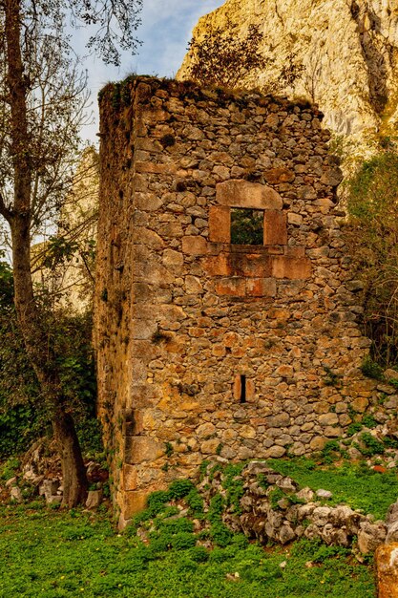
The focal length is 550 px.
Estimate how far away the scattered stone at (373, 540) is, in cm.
502.0
